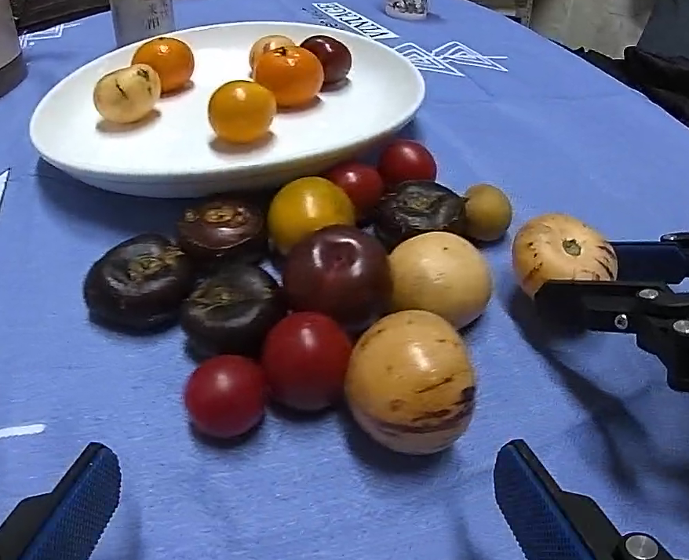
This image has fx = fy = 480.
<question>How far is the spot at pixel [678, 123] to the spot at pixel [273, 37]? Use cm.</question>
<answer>My estimate is 40.7 cm.</answer>
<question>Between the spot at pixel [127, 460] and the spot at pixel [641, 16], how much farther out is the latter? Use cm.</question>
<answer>Roughly 107.9 cm.</answer>
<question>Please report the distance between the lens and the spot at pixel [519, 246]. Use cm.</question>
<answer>19.1 cm or so.</answer>
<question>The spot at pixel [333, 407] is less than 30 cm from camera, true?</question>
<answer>Yes</answer>
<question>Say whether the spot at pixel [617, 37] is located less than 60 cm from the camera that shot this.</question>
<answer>No</answer>
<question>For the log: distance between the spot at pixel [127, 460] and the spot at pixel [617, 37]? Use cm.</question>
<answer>Best guess: 184.6 cm.</answer>
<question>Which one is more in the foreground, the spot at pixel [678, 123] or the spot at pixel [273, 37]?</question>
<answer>Looks like the spot at pixel [273, 37].</answer>
